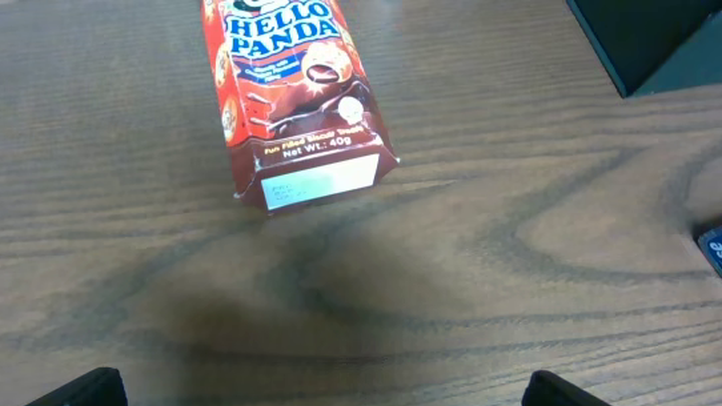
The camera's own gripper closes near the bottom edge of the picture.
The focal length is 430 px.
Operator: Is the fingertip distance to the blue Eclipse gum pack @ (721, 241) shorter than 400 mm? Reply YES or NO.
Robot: YES
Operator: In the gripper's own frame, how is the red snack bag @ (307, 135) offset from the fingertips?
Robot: 5 mm to the left, 29 mm up and 121 mm forward
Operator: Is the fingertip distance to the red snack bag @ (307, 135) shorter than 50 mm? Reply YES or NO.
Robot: NO
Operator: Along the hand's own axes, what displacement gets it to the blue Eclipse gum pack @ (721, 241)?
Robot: 201 mm to the right, 23 mm down and 121 mm forward
